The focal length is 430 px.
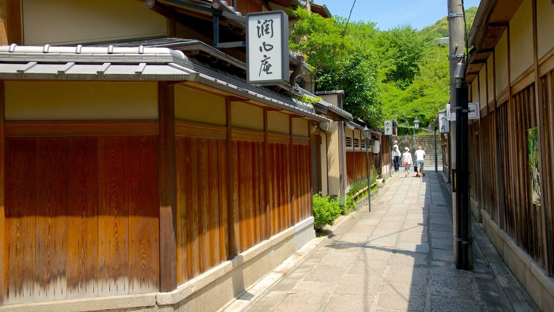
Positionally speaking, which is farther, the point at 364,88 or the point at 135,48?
the point at 364,88

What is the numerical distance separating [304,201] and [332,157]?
17.8 ft

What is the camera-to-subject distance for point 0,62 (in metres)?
4.75

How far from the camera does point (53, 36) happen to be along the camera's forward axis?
884 cm

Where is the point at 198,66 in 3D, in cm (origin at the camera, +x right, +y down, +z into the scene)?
(-113, -129, 628)

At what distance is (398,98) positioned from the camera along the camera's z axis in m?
34.1

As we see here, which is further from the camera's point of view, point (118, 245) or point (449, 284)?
point (449, 284)

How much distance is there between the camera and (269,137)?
930 centimetres

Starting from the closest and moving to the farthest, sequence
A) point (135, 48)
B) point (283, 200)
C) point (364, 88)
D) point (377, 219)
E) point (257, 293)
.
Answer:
point (135, 48)
point (257, 293)
point (283, 200)
point (377, 219)
point (364, 88)

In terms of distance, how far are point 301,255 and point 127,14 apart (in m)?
6.59

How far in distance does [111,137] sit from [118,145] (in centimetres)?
14

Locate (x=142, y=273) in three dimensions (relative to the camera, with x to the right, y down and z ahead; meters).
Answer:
(-1.69, 1.46, 5.42)

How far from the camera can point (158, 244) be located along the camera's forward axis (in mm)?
5465

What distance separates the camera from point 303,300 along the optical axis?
23.8 ft

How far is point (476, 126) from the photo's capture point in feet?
43.9

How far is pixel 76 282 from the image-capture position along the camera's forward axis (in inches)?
207

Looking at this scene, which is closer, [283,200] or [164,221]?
[164,221]

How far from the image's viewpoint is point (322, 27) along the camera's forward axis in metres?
15.3

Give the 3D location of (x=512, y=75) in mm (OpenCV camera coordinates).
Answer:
(4105, -1400, 7555)

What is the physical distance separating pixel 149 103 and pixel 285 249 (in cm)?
561

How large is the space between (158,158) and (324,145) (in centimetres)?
1170

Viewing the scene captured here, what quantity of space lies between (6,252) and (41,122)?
62.0 inches

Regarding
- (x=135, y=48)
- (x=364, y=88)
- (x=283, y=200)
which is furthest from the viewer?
(x=364, y=88)
